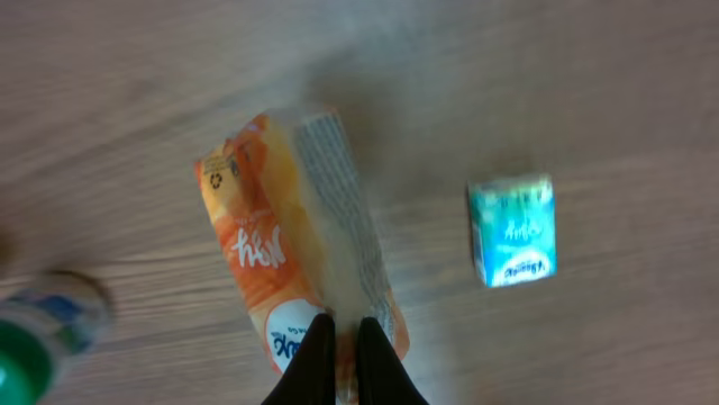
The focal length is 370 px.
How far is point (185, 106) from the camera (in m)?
0.249
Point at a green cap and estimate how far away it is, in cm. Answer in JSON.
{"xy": [26, 363], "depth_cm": 21.8}
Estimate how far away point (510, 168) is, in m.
0.265
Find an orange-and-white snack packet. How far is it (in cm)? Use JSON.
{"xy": [290, 268], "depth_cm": 8.8}
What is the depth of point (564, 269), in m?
0.290
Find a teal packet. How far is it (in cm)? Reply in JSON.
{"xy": [510, 201], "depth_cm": 24.4}
